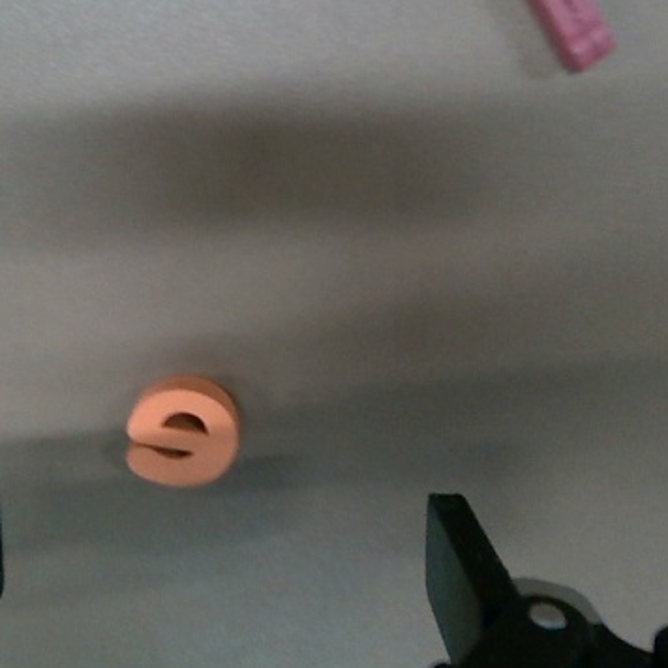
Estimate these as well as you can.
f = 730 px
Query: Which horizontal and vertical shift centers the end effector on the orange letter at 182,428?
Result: 0.8cm left / 1.7cm up
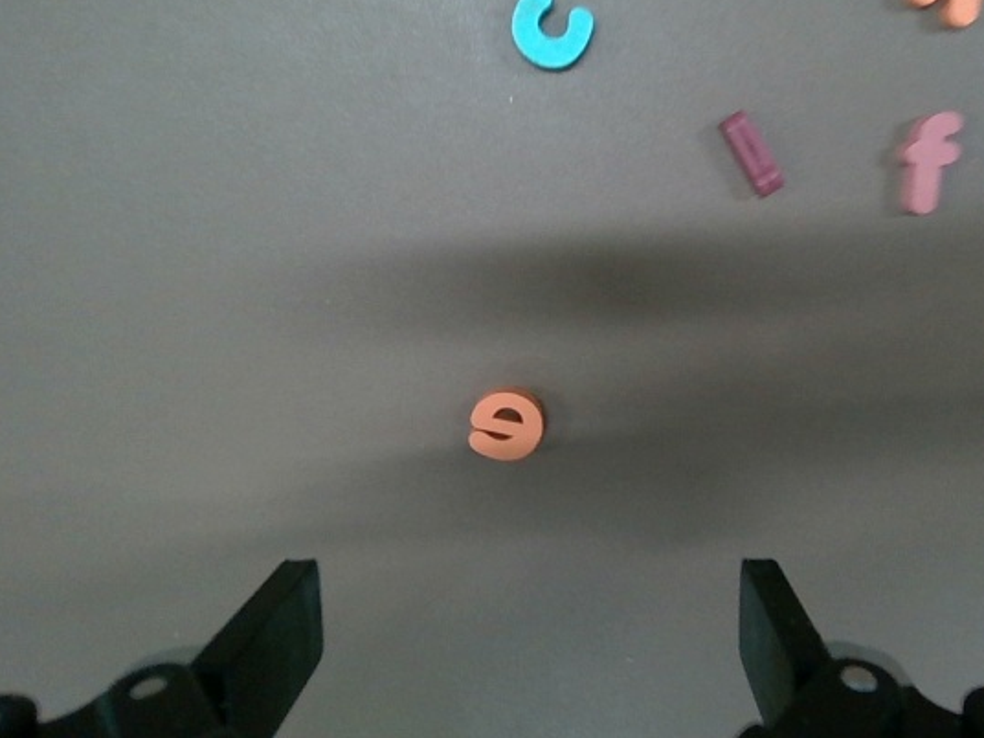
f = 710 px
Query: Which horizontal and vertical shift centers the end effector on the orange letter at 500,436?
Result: 1.7cm left / 0.8cm up
